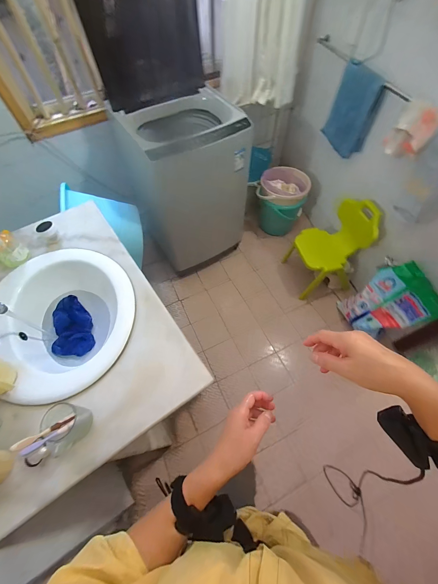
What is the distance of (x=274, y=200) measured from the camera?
5.496 feet

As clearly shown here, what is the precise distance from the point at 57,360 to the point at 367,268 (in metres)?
1.676

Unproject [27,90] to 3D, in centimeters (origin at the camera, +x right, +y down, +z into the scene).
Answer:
(-86.6, -91.4, 107.5)

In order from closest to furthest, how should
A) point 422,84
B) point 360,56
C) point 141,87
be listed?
point 422,84 → point 360,56 → point 141,87

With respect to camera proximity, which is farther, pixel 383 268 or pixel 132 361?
pixel 383 268

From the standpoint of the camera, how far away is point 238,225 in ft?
5.407

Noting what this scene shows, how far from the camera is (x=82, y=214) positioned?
91.9 centimetres

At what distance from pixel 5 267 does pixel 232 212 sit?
1.226 m

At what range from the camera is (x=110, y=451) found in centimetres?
55.0

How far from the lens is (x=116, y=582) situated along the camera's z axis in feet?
0.907

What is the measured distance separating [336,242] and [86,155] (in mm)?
1604

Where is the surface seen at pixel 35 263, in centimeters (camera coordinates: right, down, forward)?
(-62.4, -9.8, 80.8)

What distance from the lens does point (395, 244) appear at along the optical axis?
1301mm

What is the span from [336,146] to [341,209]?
0.397m

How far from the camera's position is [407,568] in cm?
96.5

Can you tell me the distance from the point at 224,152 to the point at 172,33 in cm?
65.5

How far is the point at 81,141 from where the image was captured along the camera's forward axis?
132.4cm

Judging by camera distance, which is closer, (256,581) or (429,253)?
(256,581)

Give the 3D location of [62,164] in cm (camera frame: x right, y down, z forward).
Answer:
(-89.8, -73.1, 136.3)

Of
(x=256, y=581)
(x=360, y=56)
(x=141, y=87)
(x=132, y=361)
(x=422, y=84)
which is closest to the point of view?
(x=256, y=581)

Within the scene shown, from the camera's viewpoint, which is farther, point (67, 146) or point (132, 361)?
point (67, 146)

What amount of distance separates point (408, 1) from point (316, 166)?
901 millimetres

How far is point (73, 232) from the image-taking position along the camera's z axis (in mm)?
911
